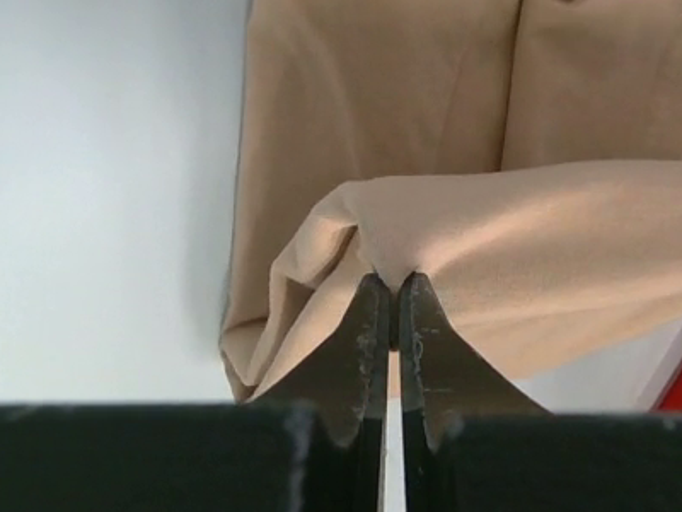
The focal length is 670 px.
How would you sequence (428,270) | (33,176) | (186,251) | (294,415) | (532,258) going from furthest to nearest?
(186,251) → (33,176) → (532,258) → (428,270) → (294,415)

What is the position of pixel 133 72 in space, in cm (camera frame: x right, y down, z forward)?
(-6.5, -5.8, 21.1)

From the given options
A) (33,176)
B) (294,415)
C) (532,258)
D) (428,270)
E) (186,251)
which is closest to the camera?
(294,415)

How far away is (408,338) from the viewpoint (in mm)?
104

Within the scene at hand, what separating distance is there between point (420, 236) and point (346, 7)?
107 millimetres

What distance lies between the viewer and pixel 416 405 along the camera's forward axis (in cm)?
7.8

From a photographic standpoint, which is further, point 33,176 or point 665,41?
point 665,41

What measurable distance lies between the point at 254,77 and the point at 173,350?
4.63 inches

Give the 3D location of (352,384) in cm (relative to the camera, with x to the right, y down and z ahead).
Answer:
(0.1, 1.6, 8.6)

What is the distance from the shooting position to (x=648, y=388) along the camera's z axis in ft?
1.638

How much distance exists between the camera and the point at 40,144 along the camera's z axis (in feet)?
0.693

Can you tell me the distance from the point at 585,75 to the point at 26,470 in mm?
288

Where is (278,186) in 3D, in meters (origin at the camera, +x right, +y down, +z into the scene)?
(-0.022, -0.025, 0.242)

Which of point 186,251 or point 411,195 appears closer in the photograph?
point 411,195

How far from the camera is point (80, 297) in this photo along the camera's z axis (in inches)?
9.68

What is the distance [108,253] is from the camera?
24.1 centimetres

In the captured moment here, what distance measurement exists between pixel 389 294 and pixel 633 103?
22.8 cm

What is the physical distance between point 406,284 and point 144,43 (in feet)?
0.417

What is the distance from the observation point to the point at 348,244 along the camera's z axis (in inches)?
6.85

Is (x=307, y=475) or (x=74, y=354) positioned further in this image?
(x=74, y=354)

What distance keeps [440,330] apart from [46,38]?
15.5 cm

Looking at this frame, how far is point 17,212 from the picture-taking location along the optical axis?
220 millimetres

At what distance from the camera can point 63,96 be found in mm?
207
